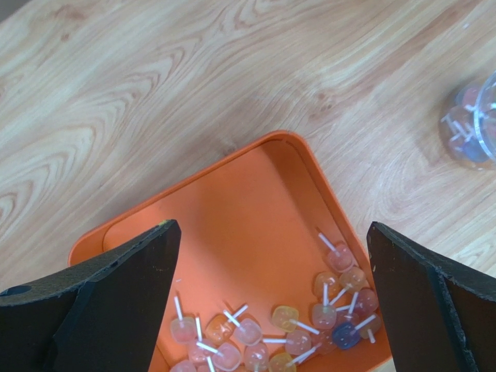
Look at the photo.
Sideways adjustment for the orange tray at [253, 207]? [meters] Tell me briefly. Estimate: 0.019 metres left.
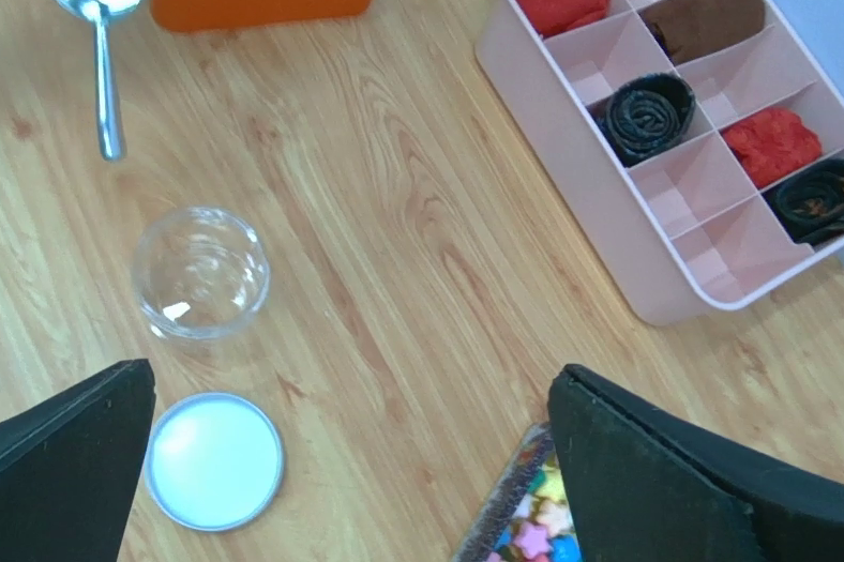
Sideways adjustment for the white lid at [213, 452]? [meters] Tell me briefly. Estimate: 0.087 metres left.
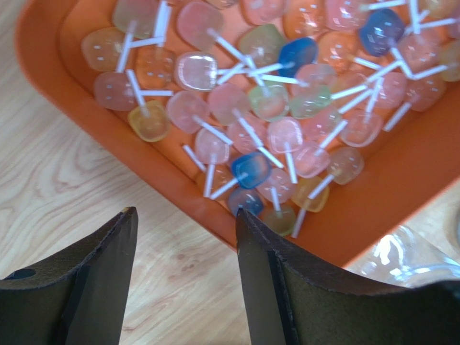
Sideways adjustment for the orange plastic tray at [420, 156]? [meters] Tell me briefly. Estimate: 0.126 metres right.
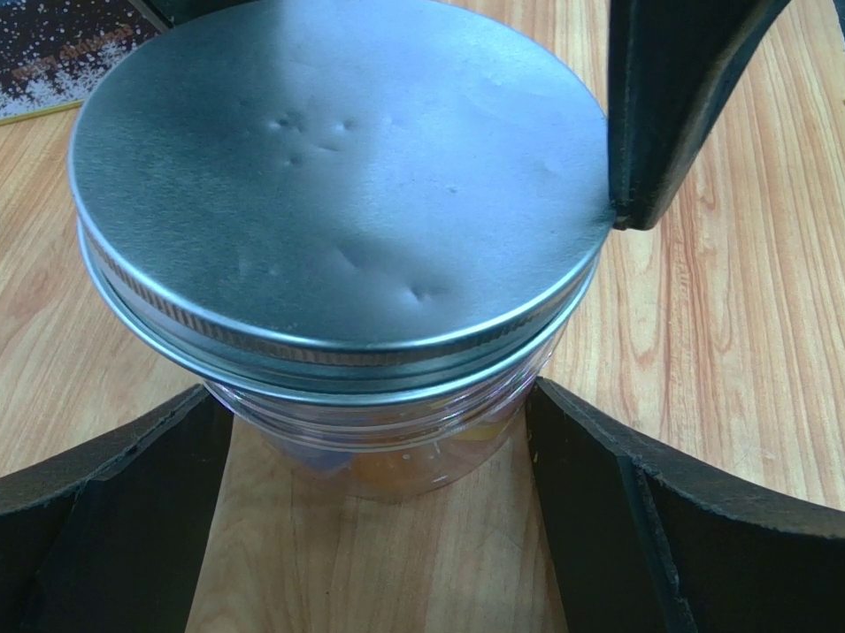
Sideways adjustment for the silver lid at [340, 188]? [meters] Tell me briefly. Estimate: 0.005 metres left.
